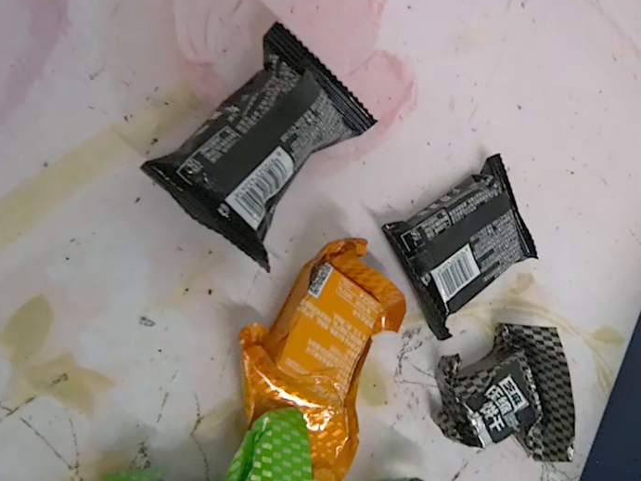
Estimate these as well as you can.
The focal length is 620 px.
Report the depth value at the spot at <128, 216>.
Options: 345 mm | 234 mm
234 mm
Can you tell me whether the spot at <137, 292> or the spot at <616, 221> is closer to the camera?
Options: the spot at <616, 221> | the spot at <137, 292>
the spot at <137, 292>
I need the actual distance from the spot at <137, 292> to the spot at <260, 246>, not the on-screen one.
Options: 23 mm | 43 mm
43 mm
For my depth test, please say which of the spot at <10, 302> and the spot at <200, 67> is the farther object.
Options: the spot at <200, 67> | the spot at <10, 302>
the spot at <200, 67>
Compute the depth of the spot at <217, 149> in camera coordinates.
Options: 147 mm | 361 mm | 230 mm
230 mm
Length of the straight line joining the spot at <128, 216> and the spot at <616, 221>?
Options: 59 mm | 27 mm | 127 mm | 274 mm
274 mm
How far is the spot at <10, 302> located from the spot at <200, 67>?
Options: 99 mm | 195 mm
99 mm
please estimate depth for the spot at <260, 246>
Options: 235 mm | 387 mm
235 mm
